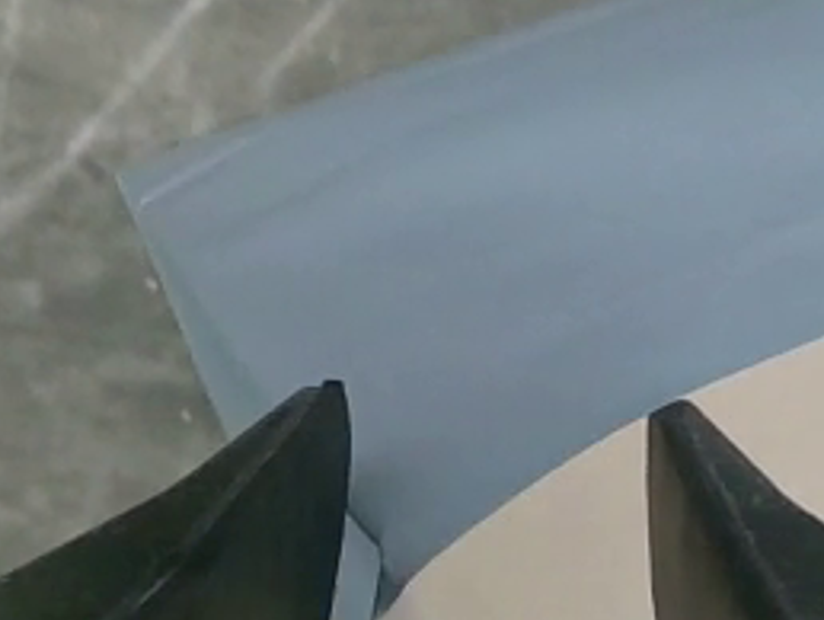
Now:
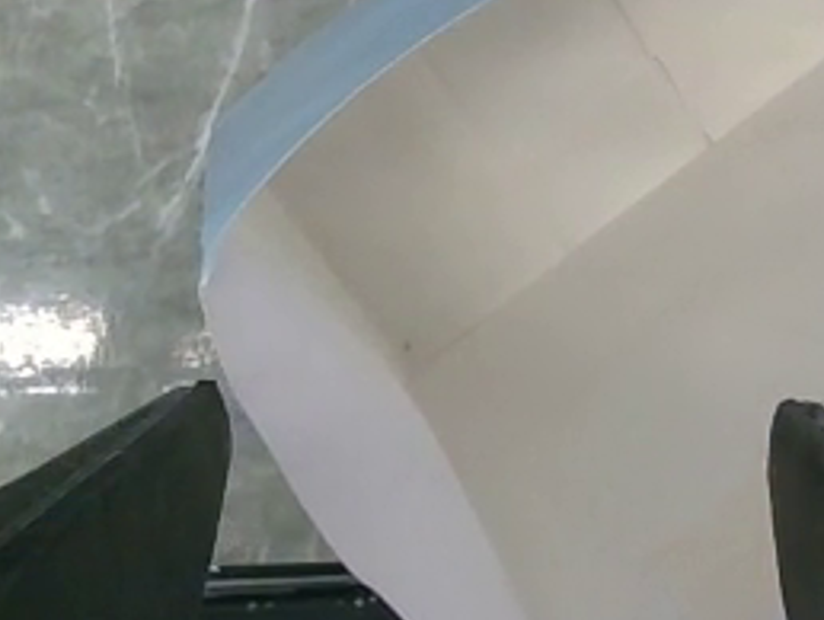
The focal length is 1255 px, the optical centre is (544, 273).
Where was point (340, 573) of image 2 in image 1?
out of view
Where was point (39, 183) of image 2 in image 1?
out of view
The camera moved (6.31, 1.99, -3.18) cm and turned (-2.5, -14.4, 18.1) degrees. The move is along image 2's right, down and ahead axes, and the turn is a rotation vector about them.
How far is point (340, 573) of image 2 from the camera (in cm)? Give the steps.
Match in image 1: out of view, so can't triangulate
Depth ≈ 45.5 cm
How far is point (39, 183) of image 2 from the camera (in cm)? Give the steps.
Match in image 1: out of view, so can't triangulate
Depth ≈ 40.5 cm
